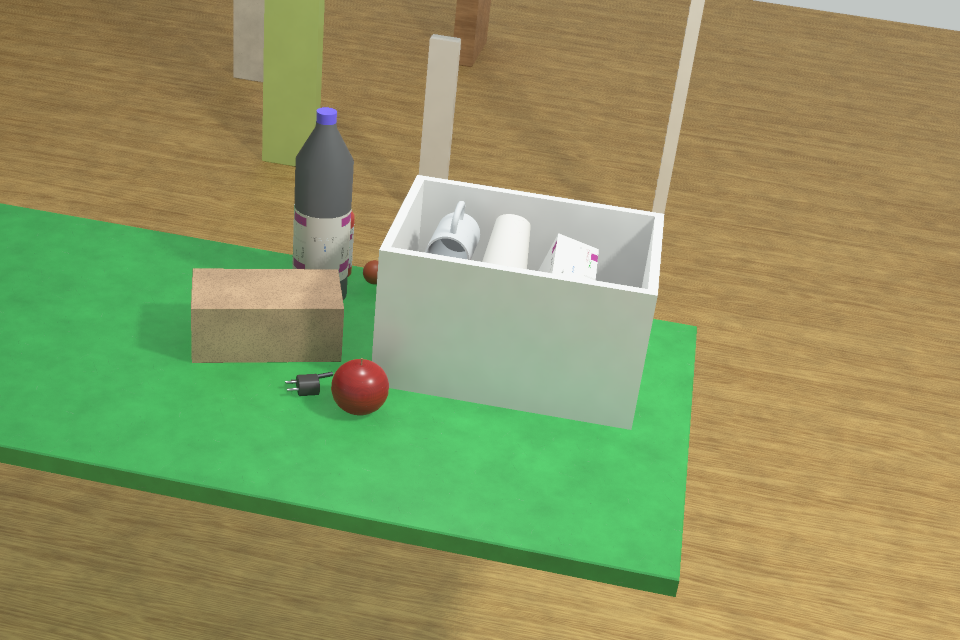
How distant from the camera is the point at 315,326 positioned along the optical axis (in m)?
1.857

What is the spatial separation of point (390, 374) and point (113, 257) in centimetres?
56.7

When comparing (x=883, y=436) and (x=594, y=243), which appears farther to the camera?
(x=883, y=436)

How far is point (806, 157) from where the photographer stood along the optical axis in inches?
174.60

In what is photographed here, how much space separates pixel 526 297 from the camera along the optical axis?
1.742 metres

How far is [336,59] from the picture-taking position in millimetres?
4810

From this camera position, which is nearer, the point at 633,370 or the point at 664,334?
the point at 633,370

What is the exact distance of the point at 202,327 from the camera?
71.92 inches

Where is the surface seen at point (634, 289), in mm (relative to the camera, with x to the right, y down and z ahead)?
(207, -41, 1717)

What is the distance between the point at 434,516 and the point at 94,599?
0.954m

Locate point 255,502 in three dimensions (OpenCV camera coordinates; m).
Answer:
(-0.283, 0.230, 1.618)

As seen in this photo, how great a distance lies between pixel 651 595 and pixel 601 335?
2.841ft

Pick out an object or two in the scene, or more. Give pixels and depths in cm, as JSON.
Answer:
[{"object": "box", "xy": [266, 315], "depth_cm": 183.4}, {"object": "mug", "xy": [457, 231], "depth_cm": 186.4}]

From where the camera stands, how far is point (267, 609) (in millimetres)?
2306

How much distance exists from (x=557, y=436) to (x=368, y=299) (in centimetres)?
44.3

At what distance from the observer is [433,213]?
1978 mm

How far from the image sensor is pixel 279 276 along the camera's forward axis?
191.2 centimetres
